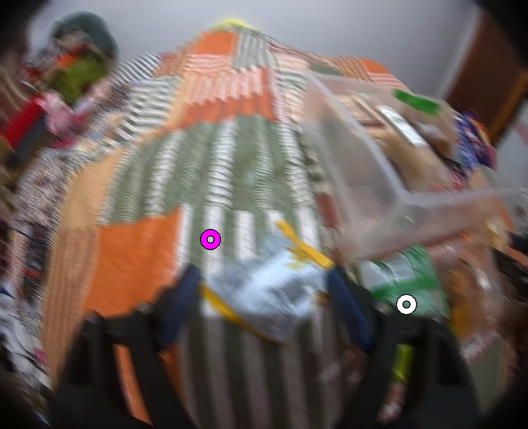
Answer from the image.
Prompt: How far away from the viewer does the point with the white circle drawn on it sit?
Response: approx. 8.9 cm

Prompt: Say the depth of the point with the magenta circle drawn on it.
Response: approx. 13.9 cm

